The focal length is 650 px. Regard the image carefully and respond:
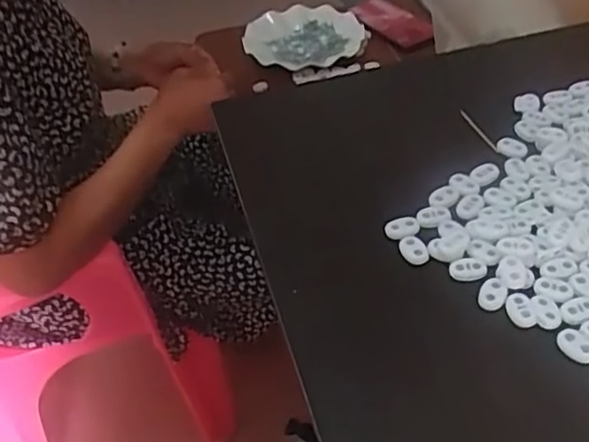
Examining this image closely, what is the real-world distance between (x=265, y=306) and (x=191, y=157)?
0.346 m

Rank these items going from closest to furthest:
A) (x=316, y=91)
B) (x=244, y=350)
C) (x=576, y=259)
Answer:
(x=576, y=259) < (x=316, y=91) < (x=244, y=350)

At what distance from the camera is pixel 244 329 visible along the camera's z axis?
1013mm

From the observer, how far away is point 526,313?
360mm

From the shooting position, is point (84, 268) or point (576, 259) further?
point (84, 268)

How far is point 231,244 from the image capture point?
931 millimetres

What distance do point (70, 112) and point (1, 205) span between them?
0.179 metres

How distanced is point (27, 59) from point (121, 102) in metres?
0.319

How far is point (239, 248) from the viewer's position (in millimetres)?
929

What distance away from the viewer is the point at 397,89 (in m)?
0.573

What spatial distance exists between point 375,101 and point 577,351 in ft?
0.992

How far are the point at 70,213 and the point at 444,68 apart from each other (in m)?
0.499

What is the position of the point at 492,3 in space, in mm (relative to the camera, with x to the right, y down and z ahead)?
(286, -313, 940)

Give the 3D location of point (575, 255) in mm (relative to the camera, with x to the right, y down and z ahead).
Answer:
(170, 21, 384)

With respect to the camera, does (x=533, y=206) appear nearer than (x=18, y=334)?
Yes

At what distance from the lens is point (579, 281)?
372mm

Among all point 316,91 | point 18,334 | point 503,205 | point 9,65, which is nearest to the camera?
point 503,205

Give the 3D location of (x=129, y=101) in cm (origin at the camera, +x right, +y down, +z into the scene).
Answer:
(-26.1, -18.9, 106.9)

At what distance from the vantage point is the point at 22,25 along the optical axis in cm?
79.0

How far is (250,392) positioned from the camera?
3.696ft

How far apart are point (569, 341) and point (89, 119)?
0.692 metres

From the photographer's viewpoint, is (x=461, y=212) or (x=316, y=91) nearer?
(x=461, y=212)

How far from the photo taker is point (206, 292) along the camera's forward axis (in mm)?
929
